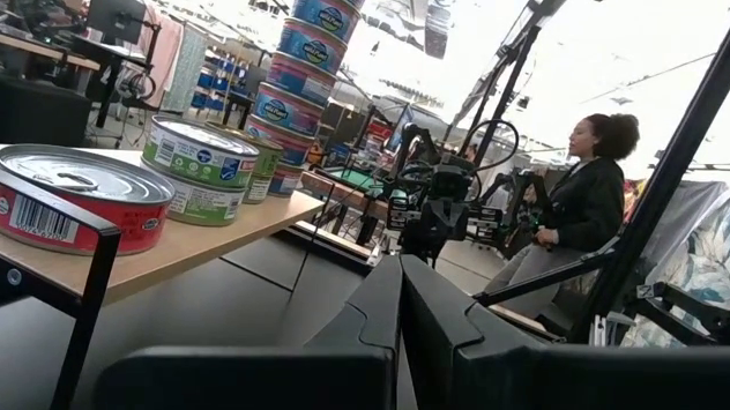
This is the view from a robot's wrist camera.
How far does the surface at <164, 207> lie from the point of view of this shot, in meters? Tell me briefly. Maybe 0.22 metres.
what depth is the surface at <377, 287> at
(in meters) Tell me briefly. 0.08 metres.
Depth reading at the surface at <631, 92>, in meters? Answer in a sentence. I'd estimate 4.13 metres.
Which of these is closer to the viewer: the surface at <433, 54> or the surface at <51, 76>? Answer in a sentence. The closer one is the surface at <51, 76>.
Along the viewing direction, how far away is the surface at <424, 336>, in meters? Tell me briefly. Maybe 0.08 metres.
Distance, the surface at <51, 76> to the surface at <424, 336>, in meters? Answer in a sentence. It comes to 4.36 metres.
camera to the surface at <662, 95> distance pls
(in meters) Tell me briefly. Maybe 3.97 metres.
